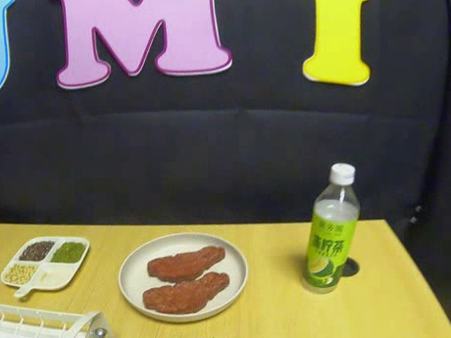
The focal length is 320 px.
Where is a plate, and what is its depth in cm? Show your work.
Pixel: (176, 243)
Opposite edges: (119, 277), (246, 277)
Size in the image = 246 - 119 = 127 px
Actual size ≈ 18.7 cm
Depth = focal length × actual size / size in the image = 320 × 18.7 / 127 = 47.1 cm
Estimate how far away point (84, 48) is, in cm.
50.2
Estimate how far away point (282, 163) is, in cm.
63.3
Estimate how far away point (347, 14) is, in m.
0.475
